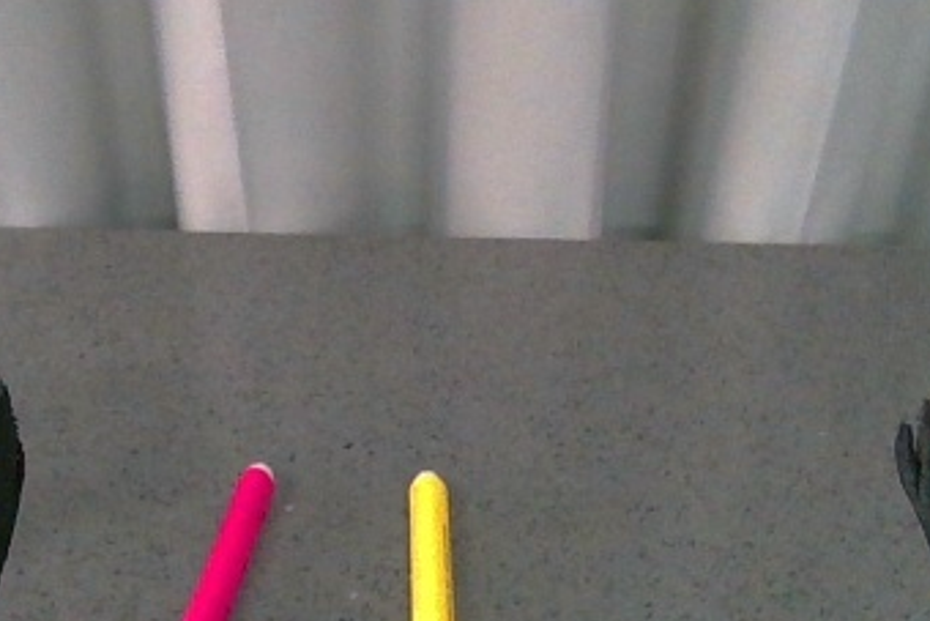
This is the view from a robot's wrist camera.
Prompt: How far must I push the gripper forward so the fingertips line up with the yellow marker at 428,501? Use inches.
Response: Approximately 9.6 in.

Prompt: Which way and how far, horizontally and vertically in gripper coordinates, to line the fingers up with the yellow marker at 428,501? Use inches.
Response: Right by 0.8 in, then down by 10.7 in.

